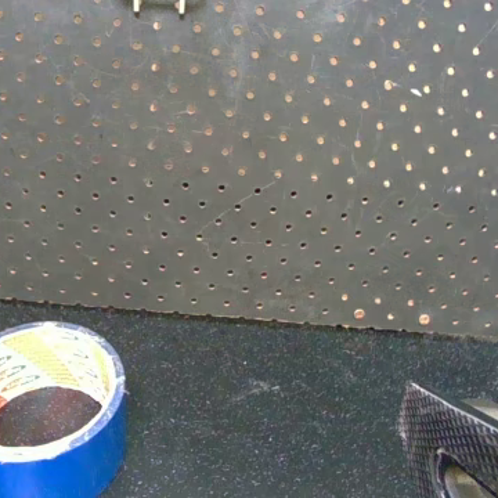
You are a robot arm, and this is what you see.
To slip past the blue tape roll at column 68, row 468 without contact, should the gripper travel along the right or left part of the frame?
Right.
To centre the blue tape roll at column 68, row 468 in the photo, should the blue tape roll at column 68, row 468 be slid right or left, as seen from the camera?
Right.
